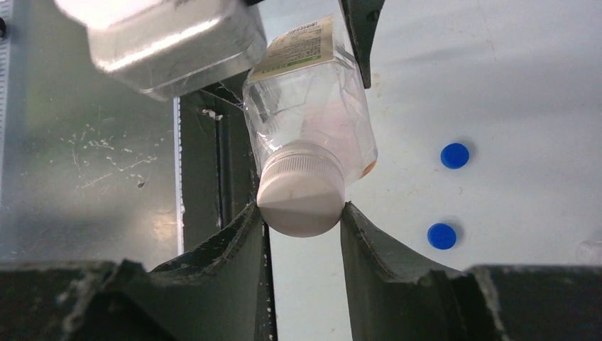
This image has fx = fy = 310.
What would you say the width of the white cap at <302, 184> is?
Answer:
Roughly 1.4 inches
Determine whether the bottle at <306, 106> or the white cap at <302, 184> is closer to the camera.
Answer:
The white cap
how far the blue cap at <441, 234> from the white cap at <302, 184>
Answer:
Roughly 11.2 inches
